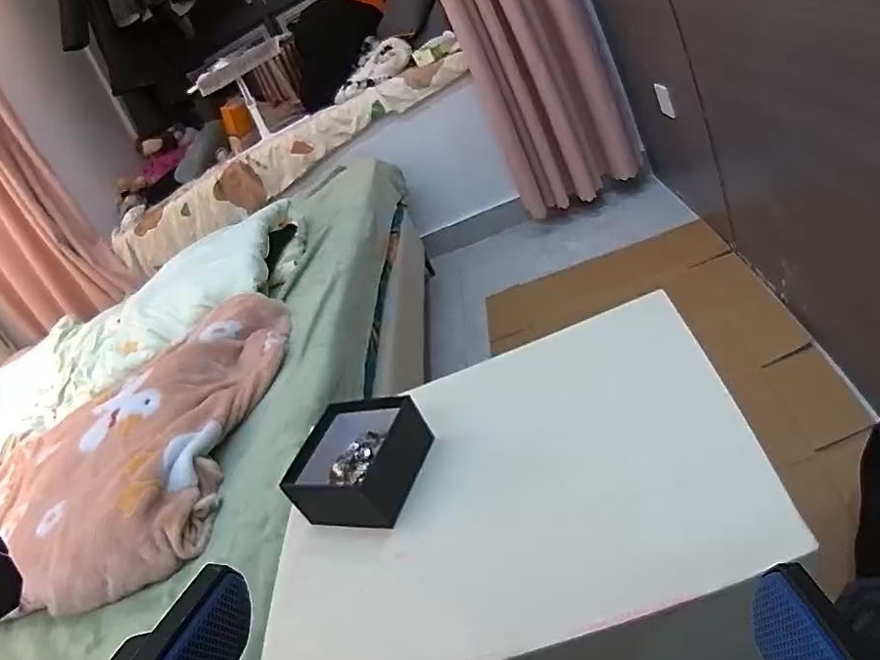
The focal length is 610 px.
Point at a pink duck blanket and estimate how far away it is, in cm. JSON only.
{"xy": [105, 499], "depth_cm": 61.3}
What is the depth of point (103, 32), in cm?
161.6
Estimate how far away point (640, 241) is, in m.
1.63
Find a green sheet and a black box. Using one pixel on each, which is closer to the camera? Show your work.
Green sheet: at (45, 645), depth ≈ 57.6 cm
Black box: at (371, 503), depth ≈ 49.8 cm
Compare the depths: 49.8 < 57.6
Answer: black box
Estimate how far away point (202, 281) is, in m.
1.11
